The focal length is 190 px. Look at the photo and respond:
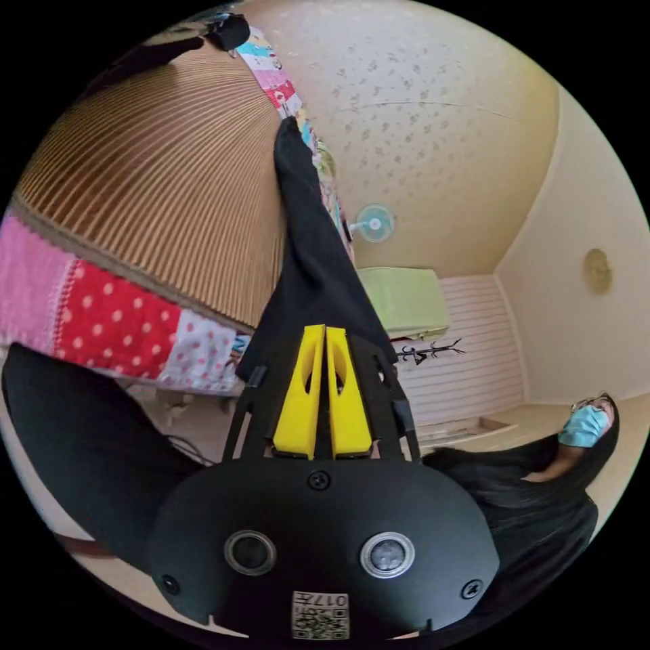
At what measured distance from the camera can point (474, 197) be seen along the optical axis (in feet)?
4.345

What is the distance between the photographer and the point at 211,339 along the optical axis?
201 mm

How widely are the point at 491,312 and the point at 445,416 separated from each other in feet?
5.787

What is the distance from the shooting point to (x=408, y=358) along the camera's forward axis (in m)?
2.556

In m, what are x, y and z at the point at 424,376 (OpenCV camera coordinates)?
(1.356, 0.610, 2.475)

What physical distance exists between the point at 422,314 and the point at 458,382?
1130mm

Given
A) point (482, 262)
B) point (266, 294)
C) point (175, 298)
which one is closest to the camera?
point (175, 298)

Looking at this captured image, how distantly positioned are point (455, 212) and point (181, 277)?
2432mm

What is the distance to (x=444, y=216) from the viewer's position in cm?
164.4

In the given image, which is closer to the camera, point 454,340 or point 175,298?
point 175,298

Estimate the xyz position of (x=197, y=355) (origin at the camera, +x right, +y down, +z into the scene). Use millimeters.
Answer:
(-148, 25, 186)

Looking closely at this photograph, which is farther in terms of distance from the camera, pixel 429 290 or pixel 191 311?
pixel 429 290

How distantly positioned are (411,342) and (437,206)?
1.778 meters

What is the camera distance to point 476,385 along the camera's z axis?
87.59 inches

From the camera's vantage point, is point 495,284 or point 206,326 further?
point 495,284

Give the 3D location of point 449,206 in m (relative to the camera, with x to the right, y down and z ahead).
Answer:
(1.288, -1.343, 1.517)

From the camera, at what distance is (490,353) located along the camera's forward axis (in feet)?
7.339

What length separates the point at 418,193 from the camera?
1449 mm

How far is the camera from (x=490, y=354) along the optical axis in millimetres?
2232

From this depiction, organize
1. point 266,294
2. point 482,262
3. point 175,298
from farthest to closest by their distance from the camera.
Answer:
1. point 482,262
2. point 266,294
3. point 175,298

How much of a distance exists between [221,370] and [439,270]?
10.163 feet

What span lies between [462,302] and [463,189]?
1703 millimetres

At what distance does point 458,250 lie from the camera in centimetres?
209.0
